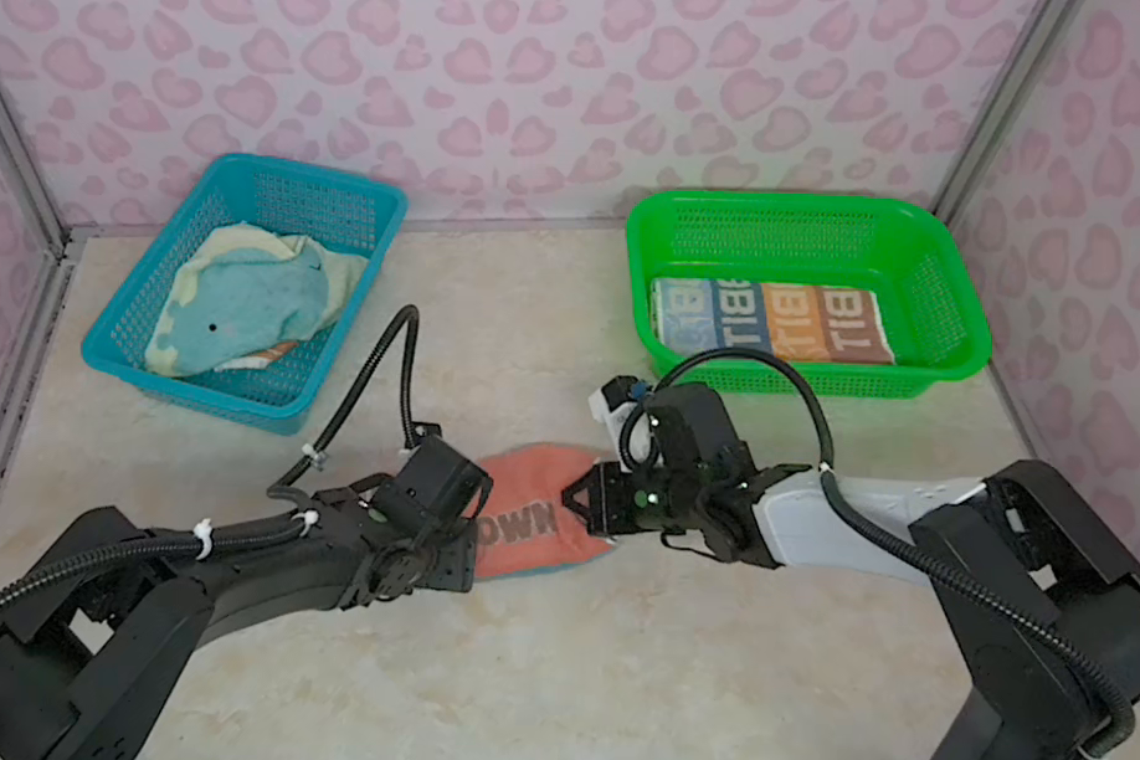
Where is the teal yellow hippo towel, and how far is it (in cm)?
(252, 293), 109.4 cm
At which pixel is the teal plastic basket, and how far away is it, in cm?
(360, 219), 115.6 cm
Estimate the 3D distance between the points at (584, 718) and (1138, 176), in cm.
76.6
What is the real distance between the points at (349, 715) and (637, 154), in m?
0.74
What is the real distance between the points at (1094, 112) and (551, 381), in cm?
64.6
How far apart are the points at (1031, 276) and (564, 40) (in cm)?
61.9
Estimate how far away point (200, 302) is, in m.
1.10
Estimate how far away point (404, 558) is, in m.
0.68
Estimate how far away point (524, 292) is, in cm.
116.1
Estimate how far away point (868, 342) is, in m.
1.07
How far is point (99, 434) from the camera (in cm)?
103.9
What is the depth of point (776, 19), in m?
1.04
